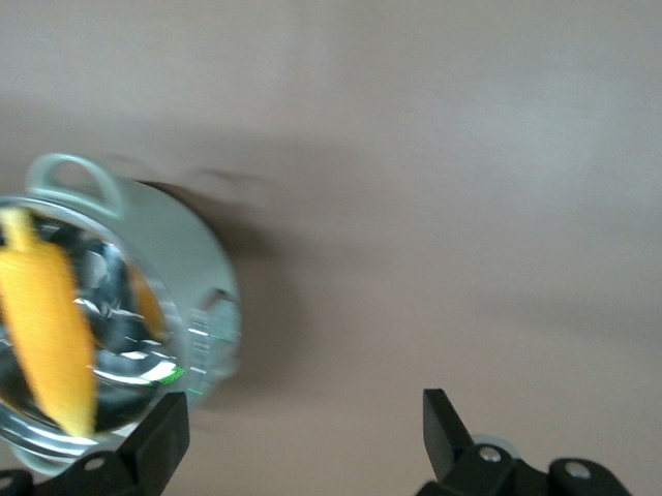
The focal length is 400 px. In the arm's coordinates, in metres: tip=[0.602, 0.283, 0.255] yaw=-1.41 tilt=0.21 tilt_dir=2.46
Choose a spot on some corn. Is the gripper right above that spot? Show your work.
Corn: pixel (49, 331)
Spot straight below the gripper: (359, 246)
Offset right in the picture ≈ -0.234 m
Offset up in the picture ≈ -0.041 m
Picture right, in the arm's axes = (cos(yaw), sin(yaw)) = (cos(-1.41), sin(-1.41)) = (0.160, -0.987)
Picture up, in the arm's axes = (-sin(yaw), cos(yaw)) = (0.987, 0.160)
Move = offset right * picture right + offset up * picture up = -0.234 * (0.160, -0.987) + (-0.041) * (0.987, 0.160) = (-0.078, 0.224) m
Target = tip + move = (0.602, 0.283) + (-0.078, 0.224) = (0.524, 0.507) m
Distance to move = sqrt((-0.078)^2 + 0.224^2) = 0.237 m
Lined up (within 0.02 m)? 0.237 >= 0.02, so no
